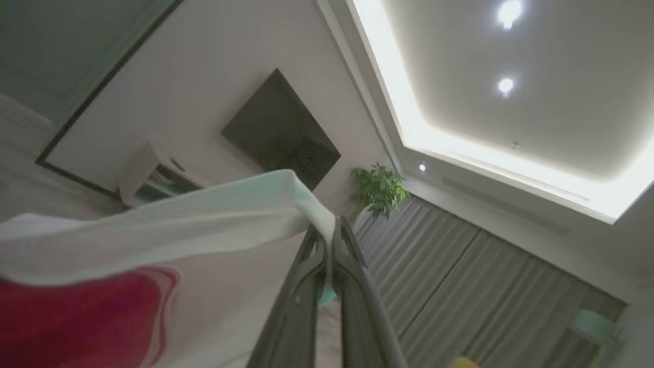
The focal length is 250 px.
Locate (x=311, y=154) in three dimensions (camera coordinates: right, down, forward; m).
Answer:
(-0.170, -0.539, 2.674)

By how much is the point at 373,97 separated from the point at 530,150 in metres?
1.62

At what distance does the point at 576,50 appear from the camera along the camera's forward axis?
1.40 meters

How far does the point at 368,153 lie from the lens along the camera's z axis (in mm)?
3330

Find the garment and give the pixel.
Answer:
[153, 235]

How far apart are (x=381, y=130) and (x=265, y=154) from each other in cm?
161.0

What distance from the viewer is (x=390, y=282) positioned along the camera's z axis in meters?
3.44

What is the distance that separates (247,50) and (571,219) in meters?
3.30

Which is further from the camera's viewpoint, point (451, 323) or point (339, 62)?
point (451, 323)

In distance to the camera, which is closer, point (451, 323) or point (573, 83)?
point (573, 83)

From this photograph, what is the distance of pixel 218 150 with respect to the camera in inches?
83.59

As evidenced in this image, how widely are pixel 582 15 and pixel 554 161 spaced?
1.29m

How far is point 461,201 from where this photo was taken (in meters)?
3.39

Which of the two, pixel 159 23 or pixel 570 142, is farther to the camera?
pixel 570 142

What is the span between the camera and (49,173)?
4.975ft

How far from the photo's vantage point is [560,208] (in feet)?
7.76

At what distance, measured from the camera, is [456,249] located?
3212 millimetres

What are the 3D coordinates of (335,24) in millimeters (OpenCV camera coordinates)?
(72, -1627, 2249)
